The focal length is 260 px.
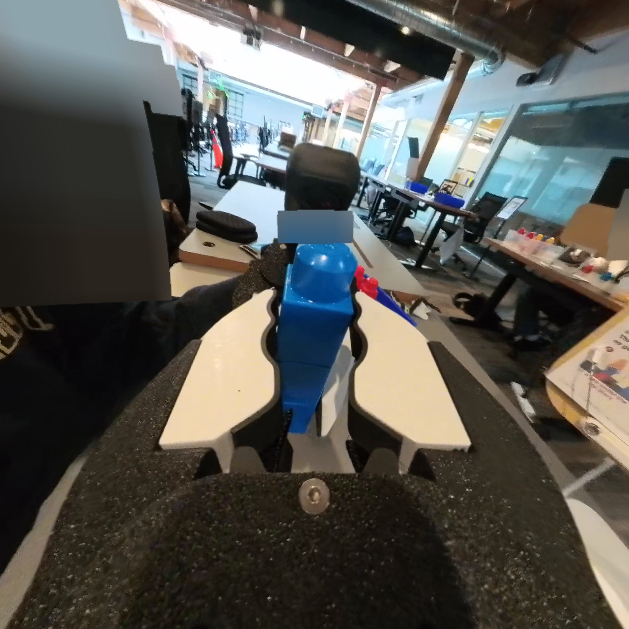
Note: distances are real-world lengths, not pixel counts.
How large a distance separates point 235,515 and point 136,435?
1.32 inches

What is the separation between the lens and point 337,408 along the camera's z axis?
6.74 inches

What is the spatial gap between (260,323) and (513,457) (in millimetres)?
82

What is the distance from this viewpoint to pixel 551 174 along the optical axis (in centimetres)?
396.7

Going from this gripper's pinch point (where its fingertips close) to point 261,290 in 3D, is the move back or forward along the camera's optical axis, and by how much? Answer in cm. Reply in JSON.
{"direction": "forward", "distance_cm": 5.8}

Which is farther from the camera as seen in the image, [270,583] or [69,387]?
[69,387]

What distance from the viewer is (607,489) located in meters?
1.278

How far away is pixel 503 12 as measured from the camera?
365.6 cm

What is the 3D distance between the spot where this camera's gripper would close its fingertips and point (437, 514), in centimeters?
10.9

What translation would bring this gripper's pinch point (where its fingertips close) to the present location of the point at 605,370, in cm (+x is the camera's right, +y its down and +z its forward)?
(32.3, 7.2, 15.0)

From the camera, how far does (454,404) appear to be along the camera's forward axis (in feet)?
0.229

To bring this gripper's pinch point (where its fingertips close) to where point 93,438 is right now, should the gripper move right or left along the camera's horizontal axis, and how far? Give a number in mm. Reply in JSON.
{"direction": "left", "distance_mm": 253}

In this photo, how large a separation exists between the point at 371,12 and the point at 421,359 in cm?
577.9

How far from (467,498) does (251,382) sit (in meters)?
0.056

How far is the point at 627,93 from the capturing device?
125.53 inches

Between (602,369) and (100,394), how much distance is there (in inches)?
22.67

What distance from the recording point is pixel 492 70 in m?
4.139

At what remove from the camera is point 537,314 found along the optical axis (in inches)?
79.45

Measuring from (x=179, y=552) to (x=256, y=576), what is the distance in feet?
0.043

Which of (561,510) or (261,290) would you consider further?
(261,290)

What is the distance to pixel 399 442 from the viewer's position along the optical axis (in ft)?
0.205

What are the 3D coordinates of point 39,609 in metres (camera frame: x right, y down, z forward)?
(-0.041, 0.044, 0.039)

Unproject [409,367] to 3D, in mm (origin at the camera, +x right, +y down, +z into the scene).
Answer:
(29, 16, 81)

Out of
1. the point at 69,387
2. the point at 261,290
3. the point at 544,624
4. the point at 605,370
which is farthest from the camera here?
the point at 605,370

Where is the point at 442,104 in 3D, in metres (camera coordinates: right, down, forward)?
(2.121, -3.469, 4.363)

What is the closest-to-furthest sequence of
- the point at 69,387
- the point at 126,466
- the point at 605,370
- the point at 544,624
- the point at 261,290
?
the point at 544,624, the point at 126,466, the point at 261,290, the point at 69,387, the point at 605,370

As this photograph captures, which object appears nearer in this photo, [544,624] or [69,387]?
[544,624]
